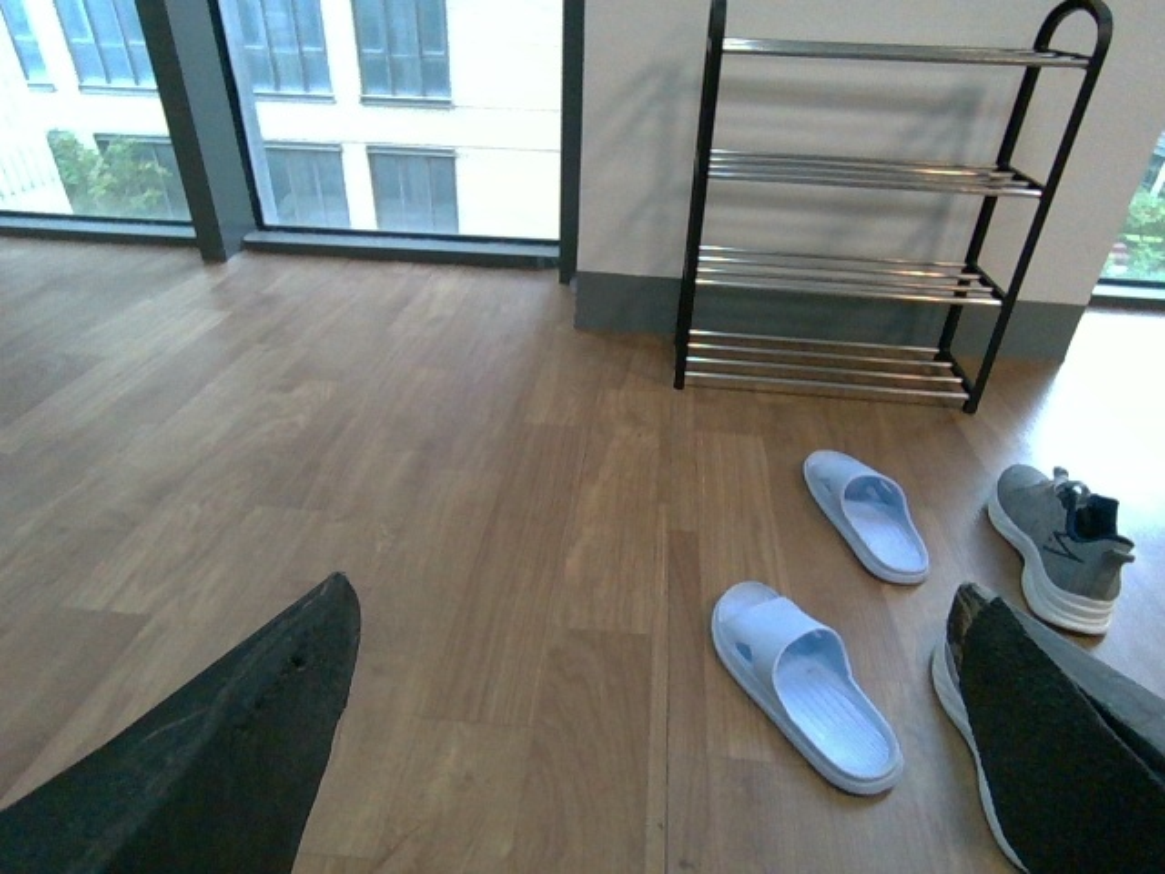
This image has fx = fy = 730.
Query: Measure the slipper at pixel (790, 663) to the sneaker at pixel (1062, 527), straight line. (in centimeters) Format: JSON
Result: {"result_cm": 38.3}
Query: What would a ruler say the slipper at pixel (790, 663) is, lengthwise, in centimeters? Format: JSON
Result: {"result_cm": 23.0}
